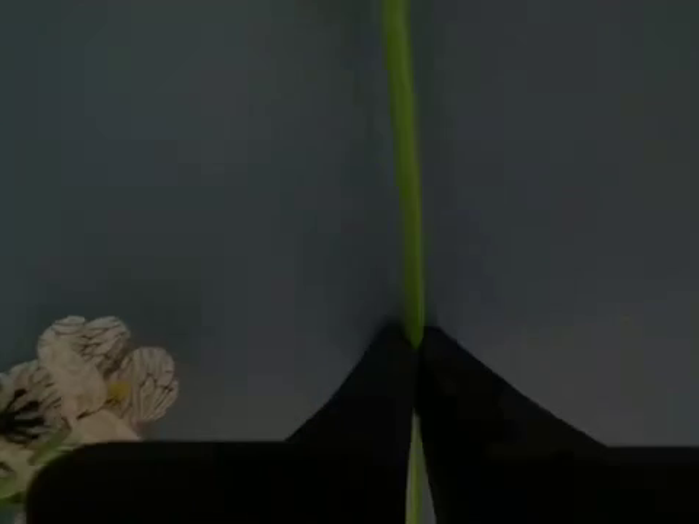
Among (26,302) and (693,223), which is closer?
(693,223)

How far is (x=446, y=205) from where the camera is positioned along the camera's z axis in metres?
0.09

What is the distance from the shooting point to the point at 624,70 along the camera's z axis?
0.254ft

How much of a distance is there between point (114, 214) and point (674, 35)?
0.347ft

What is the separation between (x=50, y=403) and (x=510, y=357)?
102mm

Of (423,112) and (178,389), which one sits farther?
(178,389)

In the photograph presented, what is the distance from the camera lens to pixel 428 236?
9.2 cm

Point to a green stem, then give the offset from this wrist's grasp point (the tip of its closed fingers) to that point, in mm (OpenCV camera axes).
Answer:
(407, 297), offset (-3, -12, -11)

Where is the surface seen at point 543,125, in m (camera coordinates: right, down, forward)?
(0.034, -0.024, 0.082)

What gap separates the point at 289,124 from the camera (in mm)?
86

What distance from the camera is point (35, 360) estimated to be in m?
0.11

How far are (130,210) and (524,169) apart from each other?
0.08 metres

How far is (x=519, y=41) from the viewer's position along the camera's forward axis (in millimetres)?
77

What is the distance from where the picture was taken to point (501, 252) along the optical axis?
0.301 ft

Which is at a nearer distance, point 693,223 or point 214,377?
point 693,223

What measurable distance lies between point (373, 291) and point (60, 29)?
7.3cm

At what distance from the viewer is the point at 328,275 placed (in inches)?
3.83

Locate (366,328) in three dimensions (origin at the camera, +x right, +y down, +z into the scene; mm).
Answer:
(4, 14, 101)
